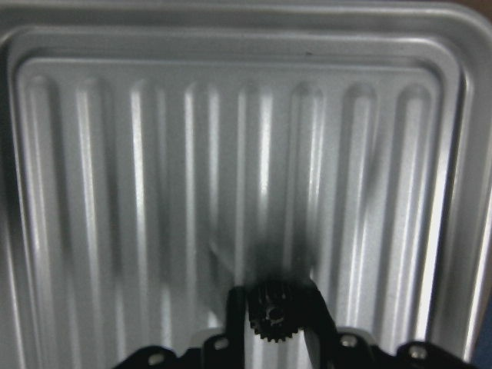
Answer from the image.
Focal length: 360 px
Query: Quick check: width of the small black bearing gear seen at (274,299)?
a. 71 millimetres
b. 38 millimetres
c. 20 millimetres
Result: c.
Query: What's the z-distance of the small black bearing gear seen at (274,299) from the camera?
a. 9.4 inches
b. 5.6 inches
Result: b.
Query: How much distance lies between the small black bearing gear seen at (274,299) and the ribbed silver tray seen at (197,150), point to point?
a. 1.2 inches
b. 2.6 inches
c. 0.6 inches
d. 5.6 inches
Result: b.
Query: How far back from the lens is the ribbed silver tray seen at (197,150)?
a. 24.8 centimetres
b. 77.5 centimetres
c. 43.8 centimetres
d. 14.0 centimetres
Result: d.
